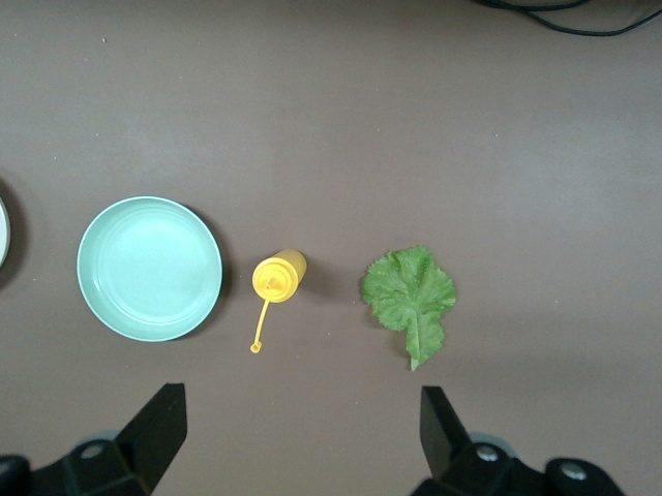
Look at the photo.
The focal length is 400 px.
Input: Suppose the frame were flipped horizontally; would the yellow squeeze bottle at column 276, row 274 then be leftward of the lettuce leaf?
Output: No.
Input: If the yellow squeeze bottle at column 276, row 274 tows the lettuce leaf behind it, which way is the pair heading in the image, right or left?
Output: Left.
